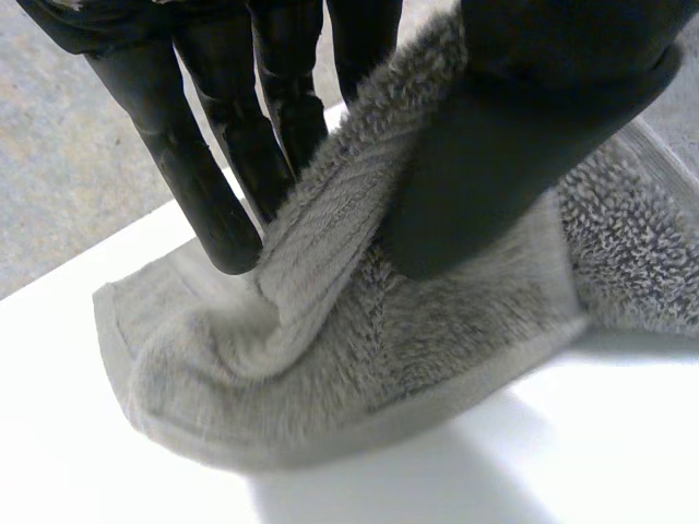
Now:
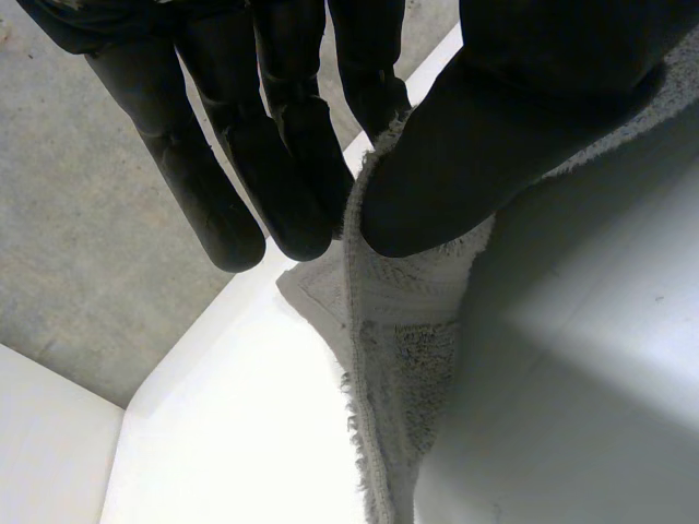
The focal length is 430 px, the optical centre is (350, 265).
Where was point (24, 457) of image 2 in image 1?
out of view
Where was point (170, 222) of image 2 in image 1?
[39, 160]
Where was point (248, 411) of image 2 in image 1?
[35, 395]
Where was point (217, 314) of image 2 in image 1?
[62, 278]
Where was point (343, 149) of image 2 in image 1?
hidden
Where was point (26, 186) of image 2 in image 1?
out of view
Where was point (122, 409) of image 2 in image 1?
out of view
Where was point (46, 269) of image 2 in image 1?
out of view
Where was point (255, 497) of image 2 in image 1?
out of view
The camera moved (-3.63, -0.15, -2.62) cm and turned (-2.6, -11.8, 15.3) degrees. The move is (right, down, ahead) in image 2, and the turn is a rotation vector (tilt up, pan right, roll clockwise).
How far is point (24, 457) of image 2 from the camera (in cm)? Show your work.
Match in image 1: out of view, so can't triangulate
Depth by eye ≈ 43.7 cm
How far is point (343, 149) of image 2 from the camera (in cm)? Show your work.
Match in image 1: hidden, so can't triangulate
Depth by eye ≈ 69.1 cm
